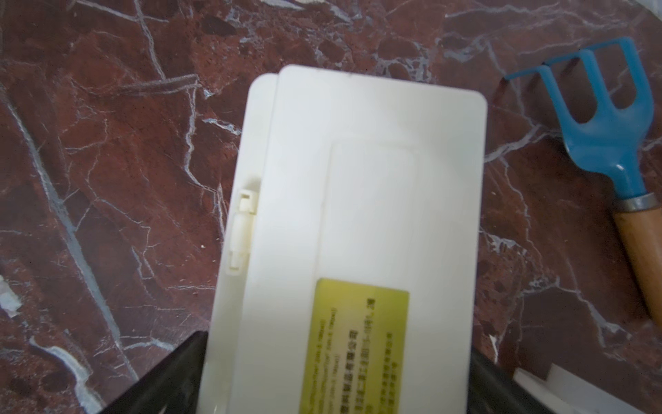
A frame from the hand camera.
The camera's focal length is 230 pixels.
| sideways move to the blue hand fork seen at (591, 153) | Right by 7.0in |
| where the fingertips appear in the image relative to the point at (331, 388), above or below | Above |
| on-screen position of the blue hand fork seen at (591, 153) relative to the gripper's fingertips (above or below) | Above |
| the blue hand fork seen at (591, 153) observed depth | 6.1in |
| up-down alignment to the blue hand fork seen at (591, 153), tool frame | Up by 2.0in |
